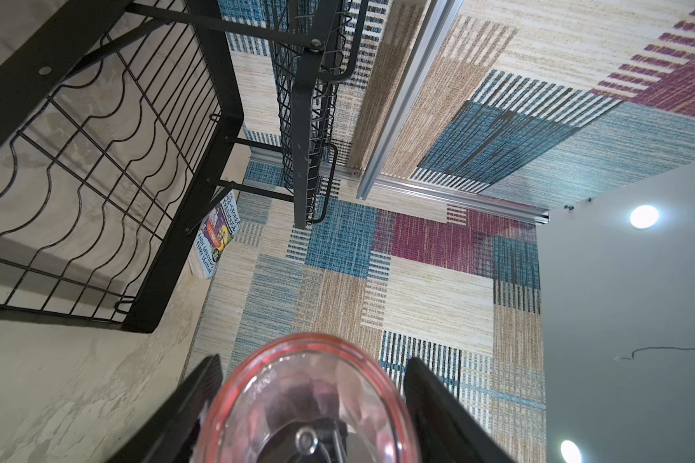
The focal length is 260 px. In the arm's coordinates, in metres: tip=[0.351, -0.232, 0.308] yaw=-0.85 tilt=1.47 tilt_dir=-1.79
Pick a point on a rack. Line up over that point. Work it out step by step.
Rack: pixel (94, 151)
Going straight down, the gripper lands: left of the image
Offset right in the image: about 0.114 m
Offset up in the image: about -0.176 m
Image right, in the arm's axes = (cos(yaw), sin(yaw)) = (cos(-0.85), sin(-0.85)) = (0.660, -0.751)
Image up, in the arm's axes = (-sin(yaw), cos(yaw)) = (0.751, 0.660)
Move = offset right * image right + offset up * image up = 0.114 * (0.660, -0.751) + (-0.176) * (0.751, 0.660) = (-0.057, -0.202) m
Target = tip + move = (0.351, -0.232) + (-0.057, -0.202) = (0.294, -0.434) m
Distance to move = sqrt((-0.057)^2 + (-0.202)^2) = 0.210 m
Lined up before moving (within 0.02 m)? 0.210 >= 0.02, so no
